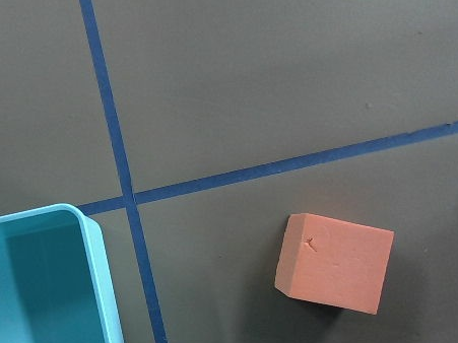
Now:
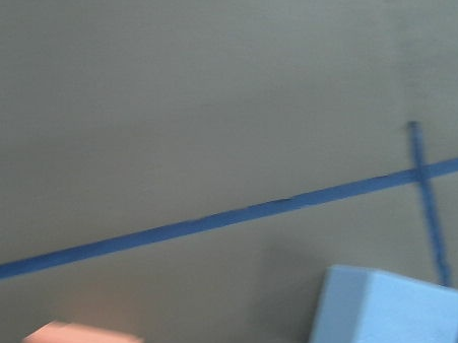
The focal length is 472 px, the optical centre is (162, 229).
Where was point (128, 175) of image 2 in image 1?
[354, 93]
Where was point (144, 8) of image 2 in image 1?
out of view
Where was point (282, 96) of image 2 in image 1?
out of view
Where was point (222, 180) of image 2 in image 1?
[436, 98]
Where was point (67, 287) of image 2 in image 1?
[301, 188]
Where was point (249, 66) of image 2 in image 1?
out of view
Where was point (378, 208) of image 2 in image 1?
out of view
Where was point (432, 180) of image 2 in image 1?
out of view
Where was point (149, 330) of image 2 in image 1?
[370, 224]
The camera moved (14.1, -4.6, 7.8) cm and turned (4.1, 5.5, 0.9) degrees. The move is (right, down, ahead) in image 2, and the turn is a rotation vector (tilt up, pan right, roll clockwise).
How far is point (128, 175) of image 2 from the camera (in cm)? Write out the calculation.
Match in image 1: (354, 93)
Lens distortion: small
Without the rotation = (354, 93) rotated by (-4.1, -5.5, -0.9) degrees = (298, 130)
Disparity in x = 298 − 128 = 170 px
Pixels from centre = 298 − 162 = 136 px
Depth = (focal length × move right − pixels from centre × move ahead) ÷ disparity = (472 × 14.1 − 136 × 7.8) ÷ 170 = (6655.2 − 1060.8) ÷ 170 = 5594.4 ÷ 170 = 32.9 cm
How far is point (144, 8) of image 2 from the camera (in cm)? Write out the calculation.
Match in image 1: out of view, so can't triangulate
Estimated depth ≈ 33.4 cm
